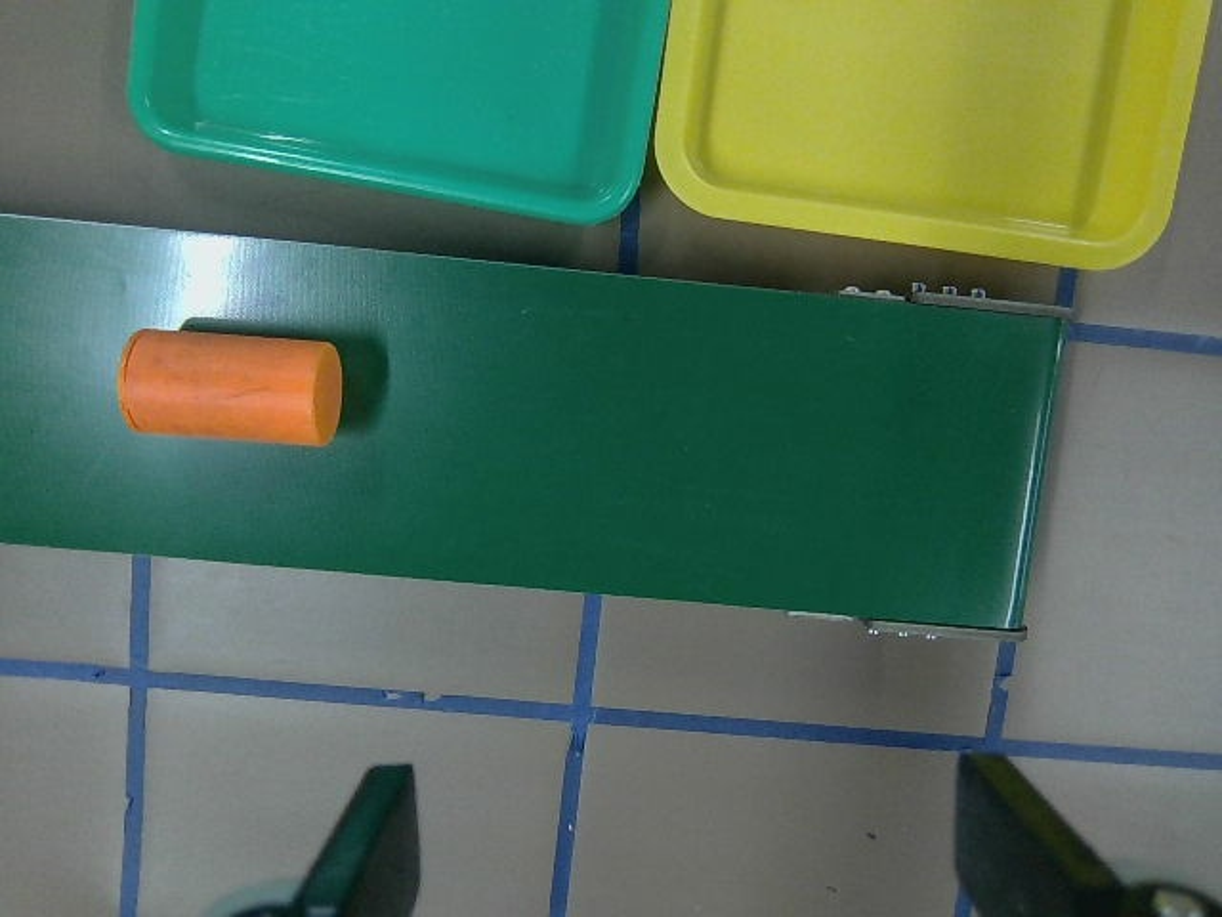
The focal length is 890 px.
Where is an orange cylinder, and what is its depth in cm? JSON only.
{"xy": [188, 383], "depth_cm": 37.7}
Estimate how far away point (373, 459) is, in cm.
41.4
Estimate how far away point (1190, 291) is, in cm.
48.0
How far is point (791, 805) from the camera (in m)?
0.52
